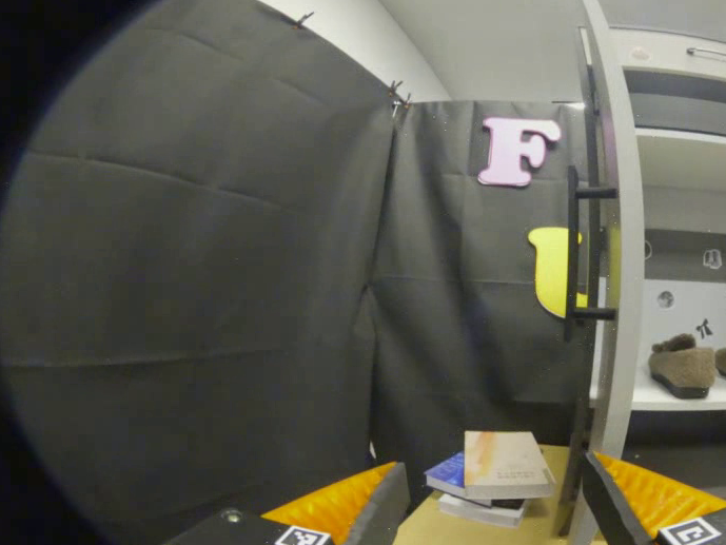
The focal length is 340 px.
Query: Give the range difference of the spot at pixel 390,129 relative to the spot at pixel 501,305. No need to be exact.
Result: My estimate is 354 mm.
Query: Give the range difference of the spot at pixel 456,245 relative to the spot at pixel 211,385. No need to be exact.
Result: My estimate is 351 mm.
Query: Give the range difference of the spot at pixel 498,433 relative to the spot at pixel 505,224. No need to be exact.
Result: My estimate is -211 mm.
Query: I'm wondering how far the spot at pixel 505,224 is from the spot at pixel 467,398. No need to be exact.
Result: Roughly 648 mm.
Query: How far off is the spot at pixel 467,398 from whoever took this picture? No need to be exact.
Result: Looks like 955 mm.
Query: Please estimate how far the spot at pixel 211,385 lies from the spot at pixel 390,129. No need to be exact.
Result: I'd say 1204 mm.
